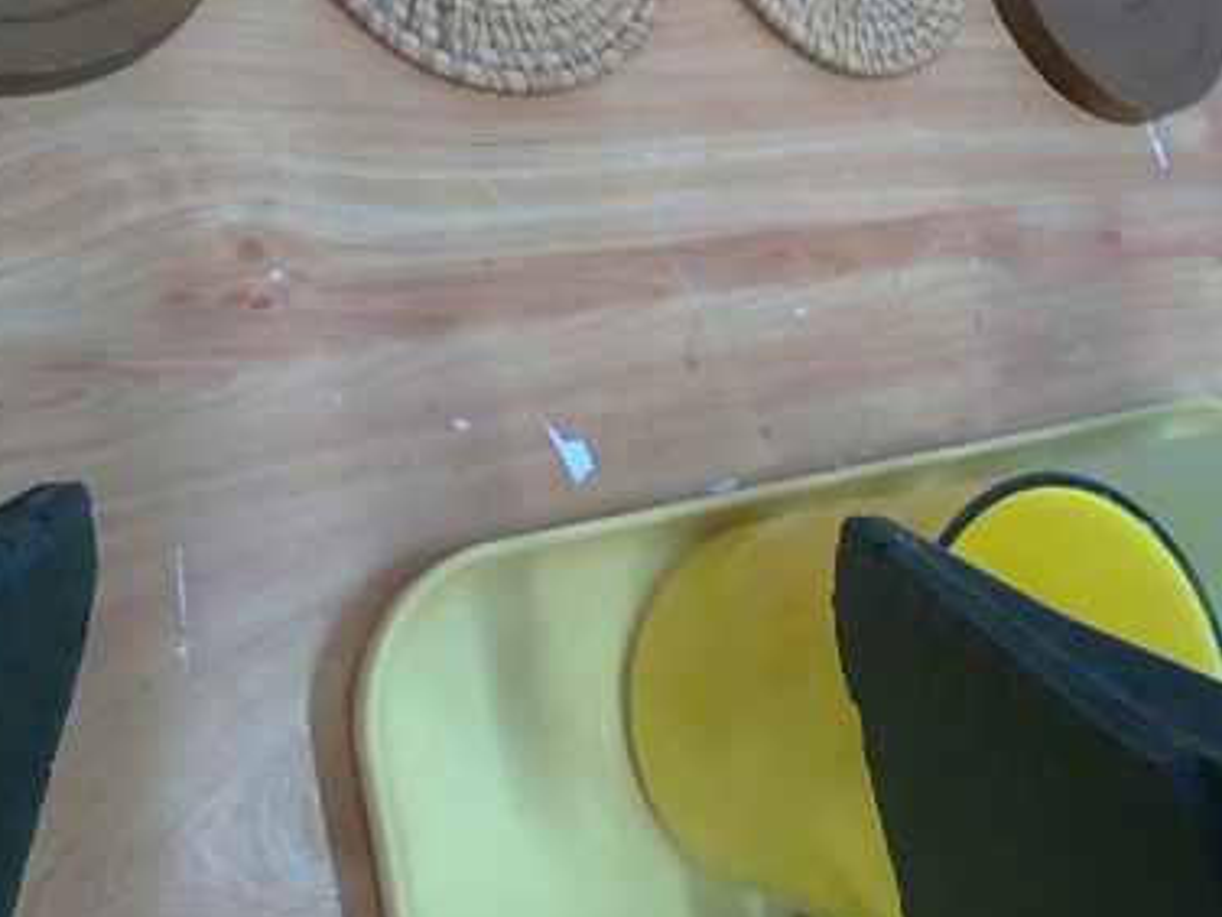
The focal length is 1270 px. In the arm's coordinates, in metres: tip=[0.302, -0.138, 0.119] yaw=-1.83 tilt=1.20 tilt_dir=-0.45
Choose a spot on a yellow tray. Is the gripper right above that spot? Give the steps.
Yellow tray: pixel (479, 817)
Spot straight below the gripper: (215, 605)
Offset right in the image ≈ 0.057 m
Offset up in the image ≈ -0.039 m
Image right, in the arm's axes = (cos(yaw), sin(yaw)) = (cos(-1.83), sin(-1.83)) = (-0.256, -0.967)
Image up, in the arm's axes = (-sin(yaw), cos(yaw)) = (0.967, -0.256)
Move = offset right × image right + offset up × image up = 0.057 × (-0.256, -0.967) + (-0.039) × (0.967, -0.256) = (-0.052, -0.045) m
Goal = tip + move = (0.302, -0.138) + (-0.052, -0.045) = (0.250, -0.183) m
Distance to move = √((-0.052)² + (-0.045)²) = 0.069 m
Lined up (within 0.02 m)? 0.069 ≥ 0.02, so no
